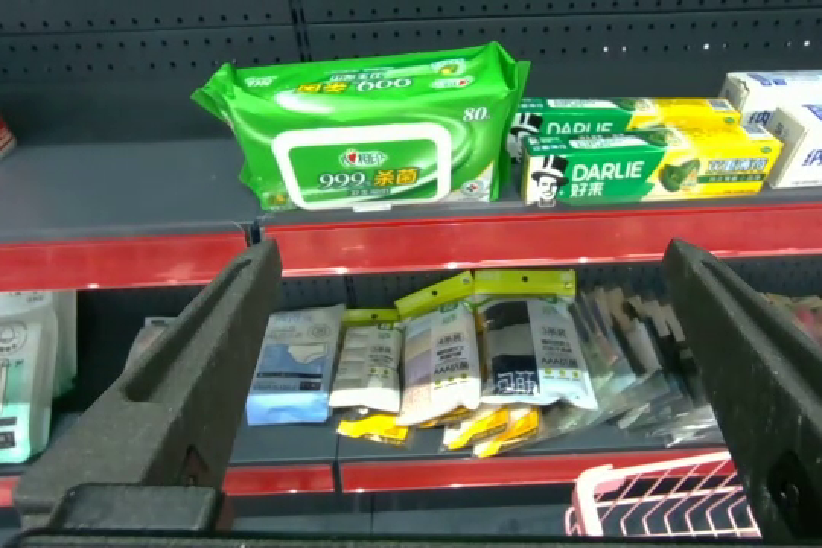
Input: In this wrist-camera shot, is the pink basket at pixel column 678, row 500 to the right or the left of the green wipes pack?
Output: right
Input: When the green wipes pack is moved over to the pink basket at pixel column 678, row 500, does it end up farther from the camera or closer to it?
Output: farther
Input: If the green wipes pack were slid to the pink basket at pixel column 678, row 500, which way would it move in the image, down or up?
Output: down
Input: In terms of width, is the green wipes pack larger than 5.1 centimetres?
Output: yes
